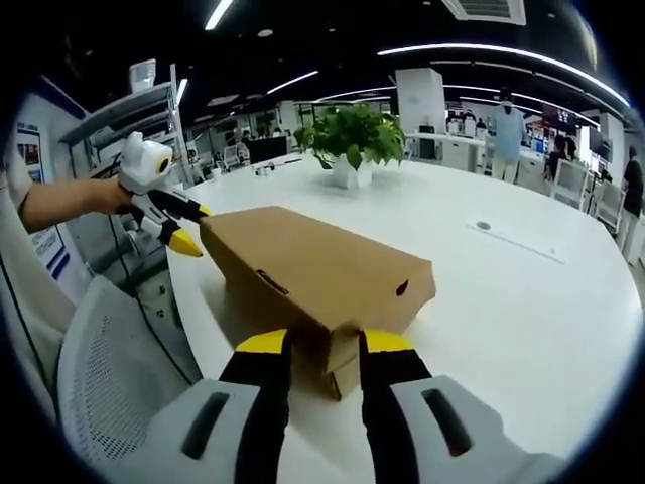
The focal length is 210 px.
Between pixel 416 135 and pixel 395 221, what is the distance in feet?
10.79

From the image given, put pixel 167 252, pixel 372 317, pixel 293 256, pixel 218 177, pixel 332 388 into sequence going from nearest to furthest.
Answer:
1. pixel 372 317
2. pixel 293 256
3. pixel 332 388
4. pixel 167 252
5. pixel 218 177

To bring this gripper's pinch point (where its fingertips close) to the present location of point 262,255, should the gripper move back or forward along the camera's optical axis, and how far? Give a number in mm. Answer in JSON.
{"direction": "forward", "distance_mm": 34}

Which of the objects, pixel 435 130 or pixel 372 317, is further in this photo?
pixel 435 130

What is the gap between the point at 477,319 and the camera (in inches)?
8.64

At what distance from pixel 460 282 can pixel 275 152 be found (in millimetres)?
2980

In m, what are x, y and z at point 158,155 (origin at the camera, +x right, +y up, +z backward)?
(-0.219, 0.110, -0.204)

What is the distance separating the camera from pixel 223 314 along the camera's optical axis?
0.29m

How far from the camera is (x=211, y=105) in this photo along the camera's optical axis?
4727mm

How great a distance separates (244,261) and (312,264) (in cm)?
5.3

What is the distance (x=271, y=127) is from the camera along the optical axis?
5.63 m

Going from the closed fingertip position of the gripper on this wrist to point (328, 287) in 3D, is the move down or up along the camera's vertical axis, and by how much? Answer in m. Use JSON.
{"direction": "up", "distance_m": 0.026}

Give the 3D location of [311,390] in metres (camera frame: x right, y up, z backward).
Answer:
(-0.012, -0.163, -0.185)

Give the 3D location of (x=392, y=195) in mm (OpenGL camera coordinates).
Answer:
(216, 136, -631)

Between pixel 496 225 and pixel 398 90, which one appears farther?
pixel 398 90

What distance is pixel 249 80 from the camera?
4046 mm

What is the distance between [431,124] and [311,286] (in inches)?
221.36

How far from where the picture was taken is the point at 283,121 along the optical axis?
18.076 feet

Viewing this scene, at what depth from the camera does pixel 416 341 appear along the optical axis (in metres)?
0.22

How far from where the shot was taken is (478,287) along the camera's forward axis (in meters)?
0.26

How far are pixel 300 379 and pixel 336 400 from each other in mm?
47

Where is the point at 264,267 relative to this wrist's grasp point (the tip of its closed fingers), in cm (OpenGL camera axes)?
(-5.3, 3.5, -1.9)

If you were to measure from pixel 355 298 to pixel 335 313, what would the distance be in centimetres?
1.6

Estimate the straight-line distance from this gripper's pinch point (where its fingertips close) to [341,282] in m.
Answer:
0.03

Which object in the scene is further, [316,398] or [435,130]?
[435,130]

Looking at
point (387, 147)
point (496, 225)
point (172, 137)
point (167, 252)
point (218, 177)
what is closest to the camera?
point (496, 225)

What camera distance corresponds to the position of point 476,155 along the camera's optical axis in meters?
2.44
